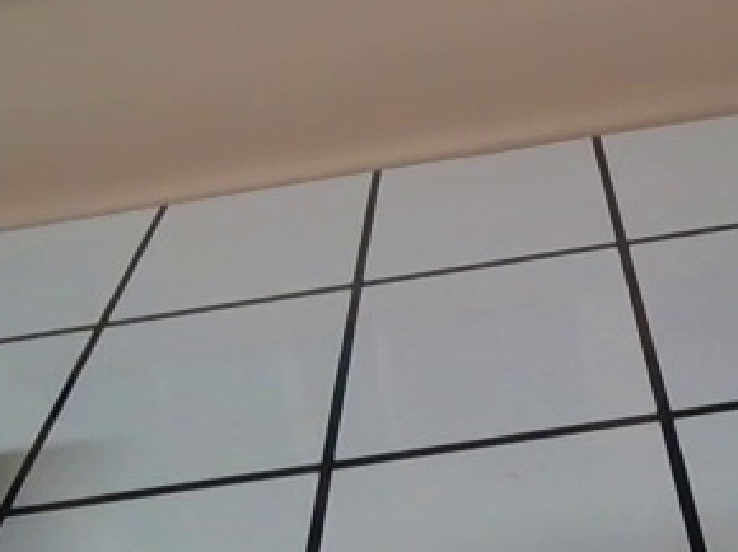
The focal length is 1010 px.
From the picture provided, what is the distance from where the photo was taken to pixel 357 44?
0.48 m

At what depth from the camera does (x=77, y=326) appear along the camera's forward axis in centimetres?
40.6

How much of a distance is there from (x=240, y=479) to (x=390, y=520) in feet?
0.18

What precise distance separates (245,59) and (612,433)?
0.28 metres

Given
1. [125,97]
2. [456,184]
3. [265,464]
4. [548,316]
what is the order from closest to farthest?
[265,464] → [548,316] → [456,184] → [125,97]

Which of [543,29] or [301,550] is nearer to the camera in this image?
[301,550]

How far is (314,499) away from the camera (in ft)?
0.94

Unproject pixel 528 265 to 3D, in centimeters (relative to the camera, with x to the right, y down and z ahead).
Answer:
(5.9, -0.4, 36.6)

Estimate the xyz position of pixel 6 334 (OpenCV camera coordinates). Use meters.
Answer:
(-0.138, 0.023, 0.413)

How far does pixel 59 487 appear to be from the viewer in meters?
0.32

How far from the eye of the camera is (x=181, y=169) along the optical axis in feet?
1.69

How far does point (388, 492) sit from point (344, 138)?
254 millimetres

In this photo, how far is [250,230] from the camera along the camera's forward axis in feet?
1.45

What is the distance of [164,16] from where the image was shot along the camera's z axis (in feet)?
1.58

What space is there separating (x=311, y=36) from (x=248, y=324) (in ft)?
0.54

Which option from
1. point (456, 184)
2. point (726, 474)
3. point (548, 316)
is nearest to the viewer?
point (726, 474)

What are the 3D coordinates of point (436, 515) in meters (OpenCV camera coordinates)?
(0.018, 0.065, 0.269)

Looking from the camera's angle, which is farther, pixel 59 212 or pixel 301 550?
pixel 59 212

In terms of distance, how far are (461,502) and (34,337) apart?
0.21 m

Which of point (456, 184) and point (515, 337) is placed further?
point (456, 184)

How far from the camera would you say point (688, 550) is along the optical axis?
235 millimetres

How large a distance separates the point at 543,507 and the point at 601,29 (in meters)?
0.28

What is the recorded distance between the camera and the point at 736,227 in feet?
1.16
